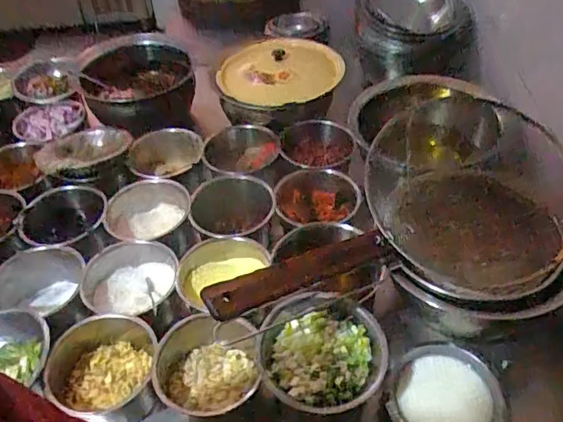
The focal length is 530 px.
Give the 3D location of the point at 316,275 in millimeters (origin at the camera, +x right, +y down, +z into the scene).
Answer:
(48, 89, 727)

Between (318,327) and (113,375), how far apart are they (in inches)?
12.10

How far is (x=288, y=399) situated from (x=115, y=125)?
72.7cm

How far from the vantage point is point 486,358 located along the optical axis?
75.9 centimetres

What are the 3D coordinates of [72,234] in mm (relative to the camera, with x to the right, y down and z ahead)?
(-381, 42, 963)

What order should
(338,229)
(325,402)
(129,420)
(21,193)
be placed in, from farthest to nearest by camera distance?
(21,193) → (338,229) → (129,420) → (325,402)

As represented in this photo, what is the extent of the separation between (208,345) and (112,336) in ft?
0.494

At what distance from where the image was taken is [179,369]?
771 mm

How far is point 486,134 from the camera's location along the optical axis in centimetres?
95.6

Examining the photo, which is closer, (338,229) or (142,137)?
(338,229)

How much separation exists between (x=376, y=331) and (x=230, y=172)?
447mm

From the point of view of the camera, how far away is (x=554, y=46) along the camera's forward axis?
89.0cm

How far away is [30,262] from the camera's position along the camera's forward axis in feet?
3.012

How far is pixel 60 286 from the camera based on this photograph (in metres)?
0.929

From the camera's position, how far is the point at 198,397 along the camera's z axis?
750mm

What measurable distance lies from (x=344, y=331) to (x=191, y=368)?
0.233 meters

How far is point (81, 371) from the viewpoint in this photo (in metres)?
0.767

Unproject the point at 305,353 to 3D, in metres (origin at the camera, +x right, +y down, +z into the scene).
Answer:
(0.032, 0.190, 0.708)

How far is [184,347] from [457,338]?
1.324 feet

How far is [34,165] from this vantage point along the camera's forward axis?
103.3 cm

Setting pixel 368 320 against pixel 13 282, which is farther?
pixel 13 282

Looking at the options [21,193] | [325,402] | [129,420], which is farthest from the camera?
[21,193]

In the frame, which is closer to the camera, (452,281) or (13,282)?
(452,281)
